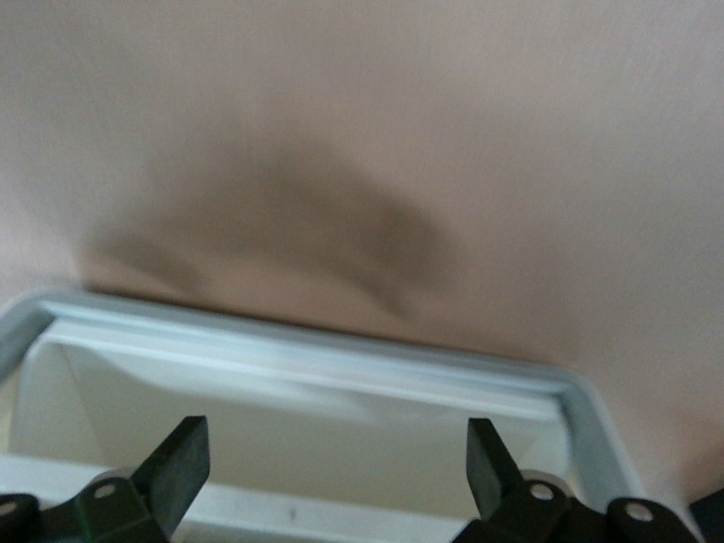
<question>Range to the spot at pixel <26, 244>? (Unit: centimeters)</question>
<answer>21.0</answer>
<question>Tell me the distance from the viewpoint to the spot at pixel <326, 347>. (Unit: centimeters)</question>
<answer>21.2</answer>
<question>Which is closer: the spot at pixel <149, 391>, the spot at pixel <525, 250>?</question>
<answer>spot at pixel <525, 250></answer>
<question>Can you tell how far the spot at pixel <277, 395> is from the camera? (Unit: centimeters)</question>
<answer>22.6</answer>
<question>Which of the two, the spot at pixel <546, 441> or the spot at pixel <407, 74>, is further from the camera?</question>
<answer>spot at pixel <546, 441></answer>
